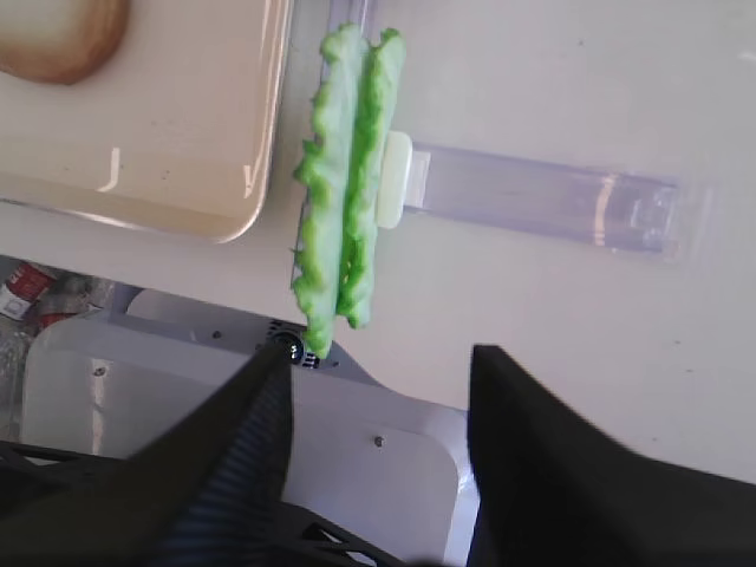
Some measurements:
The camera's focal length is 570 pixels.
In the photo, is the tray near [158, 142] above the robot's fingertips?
Yes.
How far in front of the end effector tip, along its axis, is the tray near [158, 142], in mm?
~203 millimeters.
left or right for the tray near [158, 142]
Left.
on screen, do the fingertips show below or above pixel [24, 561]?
Above.
